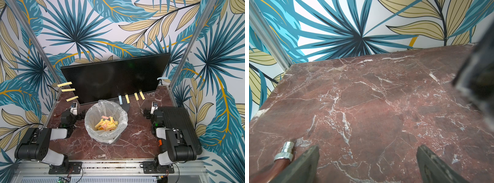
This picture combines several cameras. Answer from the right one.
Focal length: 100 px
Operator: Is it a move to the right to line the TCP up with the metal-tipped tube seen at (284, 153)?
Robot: nope
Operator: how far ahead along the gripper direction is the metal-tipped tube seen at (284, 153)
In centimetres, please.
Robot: 4.4 centimetres along the approach axis.
